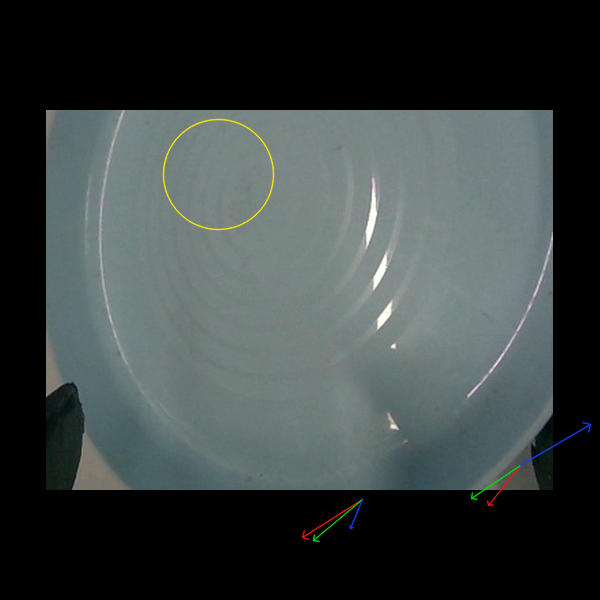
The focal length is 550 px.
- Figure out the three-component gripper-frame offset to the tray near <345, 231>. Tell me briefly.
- Move the gripper 0.5 inches to the right, 0.4 inches up and 2.1 inches forward.
